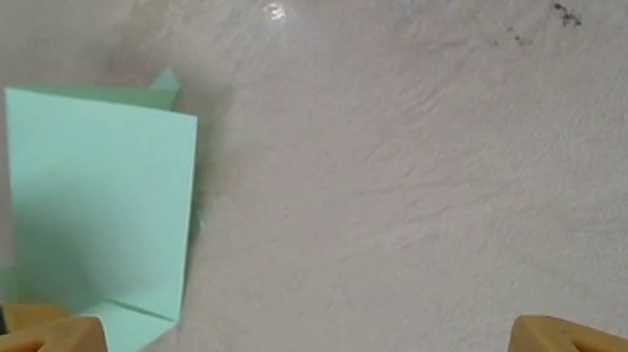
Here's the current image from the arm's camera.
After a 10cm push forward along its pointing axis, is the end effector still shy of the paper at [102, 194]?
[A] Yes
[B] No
A
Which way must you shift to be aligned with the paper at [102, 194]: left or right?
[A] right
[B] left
B
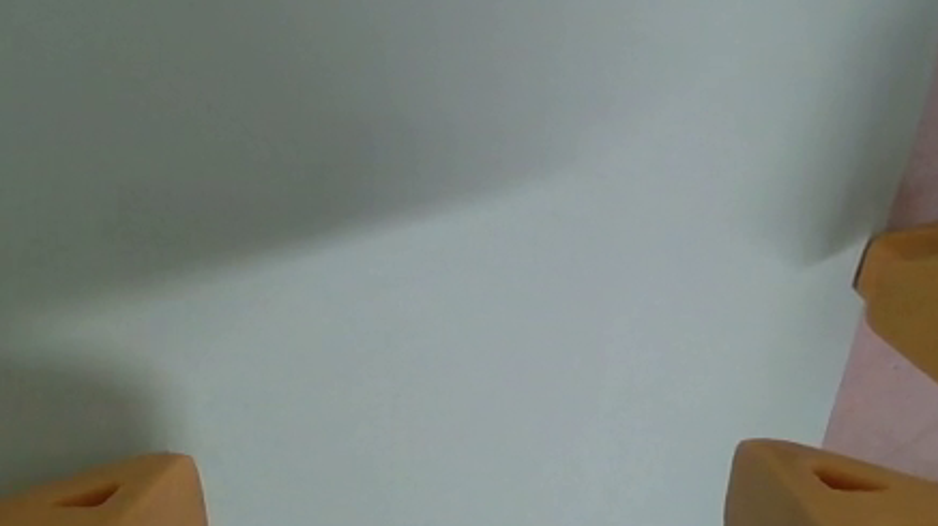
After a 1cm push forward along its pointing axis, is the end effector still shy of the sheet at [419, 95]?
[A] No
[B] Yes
B
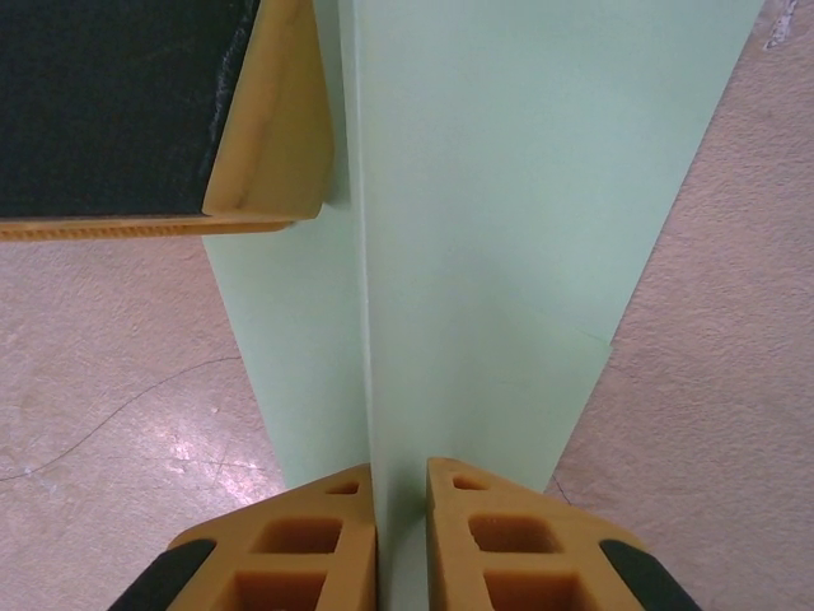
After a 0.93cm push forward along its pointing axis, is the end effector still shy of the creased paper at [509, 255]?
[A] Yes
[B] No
A
